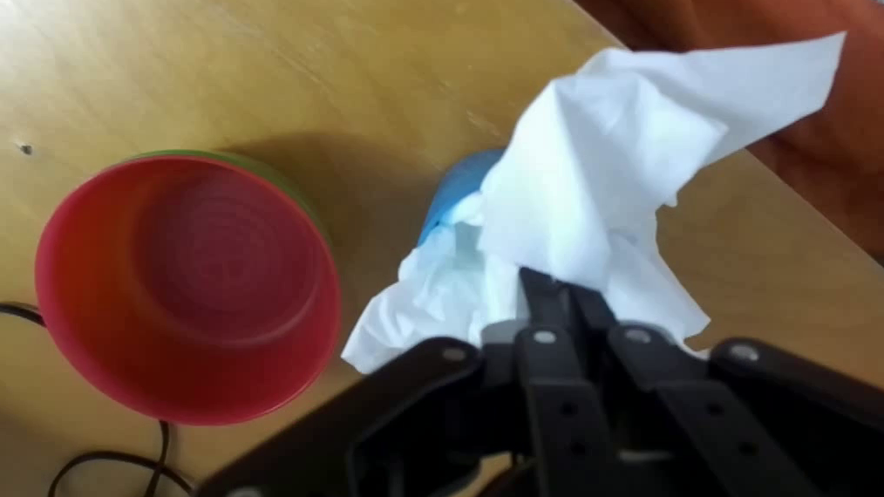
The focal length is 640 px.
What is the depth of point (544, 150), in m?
0.16
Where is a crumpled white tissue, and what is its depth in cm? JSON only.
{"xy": [597, 161], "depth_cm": 15.7}
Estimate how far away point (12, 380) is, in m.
0.33
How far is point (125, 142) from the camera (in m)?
0.28
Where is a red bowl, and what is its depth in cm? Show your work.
Pixel: (222, 275)
Edges: (187, 155), (187, 425)
Span in pixels = 425 - 155 = 270 px
Actual span ~ 11.5 cm
Distance from the camera = focal length * actual span / span in pixels = 640 * 11.5 / 270 = 27.3 cm
